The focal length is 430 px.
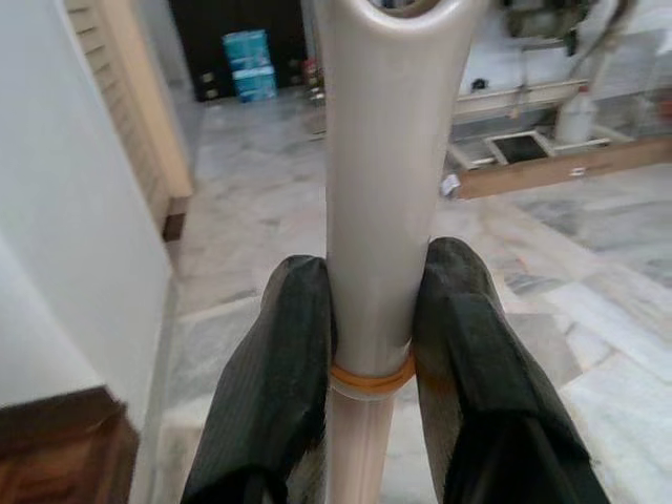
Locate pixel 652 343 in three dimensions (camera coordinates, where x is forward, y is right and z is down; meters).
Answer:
(0.994, 0.726, 0.212)

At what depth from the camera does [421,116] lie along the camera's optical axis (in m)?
0.065

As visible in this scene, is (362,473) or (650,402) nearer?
(362,473)

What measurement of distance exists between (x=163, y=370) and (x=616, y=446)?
3.177 feet

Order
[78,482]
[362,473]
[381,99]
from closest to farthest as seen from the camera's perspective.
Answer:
[381,99], [362,473], [78,482]

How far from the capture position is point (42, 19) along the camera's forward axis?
2.640 ft

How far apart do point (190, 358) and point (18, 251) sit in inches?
22.69

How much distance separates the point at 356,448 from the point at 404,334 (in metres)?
0.047

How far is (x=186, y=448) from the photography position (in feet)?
2.893

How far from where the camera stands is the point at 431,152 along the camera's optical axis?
0.229ft

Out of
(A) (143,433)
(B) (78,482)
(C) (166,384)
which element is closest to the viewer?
(B) (78,482)

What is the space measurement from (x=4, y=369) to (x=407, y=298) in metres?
0.874

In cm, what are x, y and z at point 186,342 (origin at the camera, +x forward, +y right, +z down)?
(112.9, -41.1, 23.8)

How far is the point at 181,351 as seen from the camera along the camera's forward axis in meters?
1.107

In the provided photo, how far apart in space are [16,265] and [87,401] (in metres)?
0.311

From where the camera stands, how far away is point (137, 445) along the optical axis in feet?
2.618

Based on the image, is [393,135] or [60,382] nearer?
[393,135]

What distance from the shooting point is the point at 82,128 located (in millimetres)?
862

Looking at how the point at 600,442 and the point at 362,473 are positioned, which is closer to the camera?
the point at 362,473

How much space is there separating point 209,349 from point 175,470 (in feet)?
1.044

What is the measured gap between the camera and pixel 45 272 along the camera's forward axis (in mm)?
630

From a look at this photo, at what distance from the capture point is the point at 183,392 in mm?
999

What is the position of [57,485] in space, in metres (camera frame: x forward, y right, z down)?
(0.719, -0.480, 0.392)
